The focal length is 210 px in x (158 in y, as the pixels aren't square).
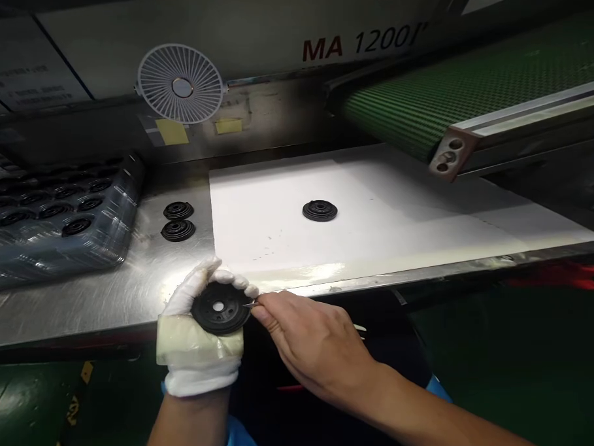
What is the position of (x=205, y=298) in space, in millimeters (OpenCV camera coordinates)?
(-99, 109, 209)

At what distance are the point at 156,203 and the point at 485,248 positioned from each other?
61.4 centimetres

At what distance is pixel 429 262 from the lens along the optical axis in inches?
14.01

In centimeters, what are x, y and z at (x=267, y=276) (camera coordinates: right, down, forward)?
(-4.6, 10.6, 31.0)

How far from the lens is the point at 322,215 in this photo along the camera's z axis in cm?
40.1

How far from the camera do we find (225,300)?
221 millimetres

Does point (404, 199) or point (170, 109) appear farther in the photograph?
point (404, 199)

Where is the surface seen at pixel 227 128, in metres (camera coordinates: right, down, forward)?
(-0.190, -0.350, 0.531)

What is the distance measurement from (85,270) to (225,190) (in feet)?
1.113

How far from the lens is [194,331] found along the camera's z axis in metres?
0.166

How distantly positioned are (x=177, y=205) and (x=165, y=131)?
1.008 feet

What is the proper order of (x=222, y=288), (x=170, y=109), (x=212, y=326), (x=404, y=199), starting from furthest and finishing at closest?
(x=404, y=199) → (x=170, y=109) → (x=222, y=288) → (x=212, y=326)

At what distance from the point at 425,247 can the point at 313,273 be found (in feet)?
0.593

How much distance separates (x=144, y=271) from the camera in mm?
292

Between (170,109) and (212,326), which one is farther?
(170,109)

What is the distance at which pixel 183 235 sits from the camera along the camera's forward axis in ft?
1.123

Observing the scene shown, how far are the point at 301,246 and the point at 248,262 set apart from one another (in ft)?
0.309

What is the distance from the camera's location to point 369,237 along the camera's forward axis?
0.377 metres

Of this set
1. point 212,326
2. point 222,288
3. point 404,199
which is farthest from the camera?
point 404,199

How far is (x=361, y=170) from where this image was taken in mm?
546

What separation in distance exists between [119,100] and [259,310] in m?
0.714

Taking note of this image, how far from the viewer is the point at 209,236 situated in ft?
1.170
